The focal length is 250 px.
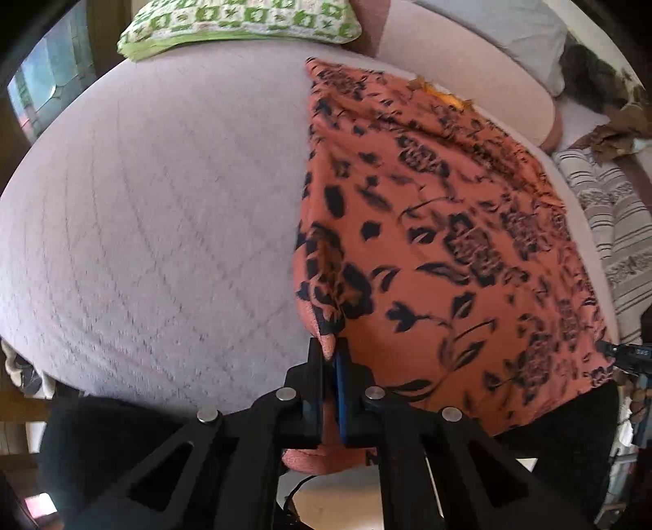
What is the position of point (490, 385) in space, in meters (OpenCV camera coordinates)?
(0.130, 0.082, 0.152)

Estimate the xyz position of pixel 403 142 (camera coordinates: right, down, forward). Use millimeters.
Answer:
(83, -145, 229)

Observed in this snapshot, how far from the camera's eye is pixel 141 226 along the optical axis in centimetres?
13.9

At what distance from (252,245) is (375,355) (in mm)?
101

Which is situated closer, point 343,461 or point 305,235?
point 343,461

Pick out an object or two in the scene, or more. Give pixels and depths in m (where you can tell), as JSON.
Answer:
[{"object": "quilted mattress", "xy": [155, 212], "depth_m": 0.145}, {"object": "green patterned pillow", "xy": [241, 20]}, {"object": "orange floral garment", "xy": [440, 244], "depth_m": 0.183}]

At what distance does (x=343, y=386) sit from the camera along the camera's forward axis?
8.1 cm

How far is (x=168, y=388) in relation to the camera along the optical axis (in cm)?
11.1

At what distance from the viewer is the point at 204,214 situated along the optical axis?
0.153 meters

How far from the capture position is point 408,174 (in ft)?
0.682

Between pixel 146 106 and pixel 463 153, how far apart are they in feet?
1.348

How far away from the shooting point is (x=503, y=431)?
0.140 m

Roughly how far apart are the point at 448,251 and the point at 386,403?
0.150 meters

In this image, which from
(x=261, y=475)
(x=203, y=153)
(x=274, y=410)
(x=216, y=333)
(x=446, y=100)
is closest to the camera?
(x=261, y=475)

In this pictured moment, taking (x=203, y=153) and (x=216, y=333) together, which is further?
(x=203, y=153)

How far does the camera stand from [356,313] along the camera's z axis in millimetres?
147

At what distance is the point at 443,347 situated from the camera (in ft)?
0.503
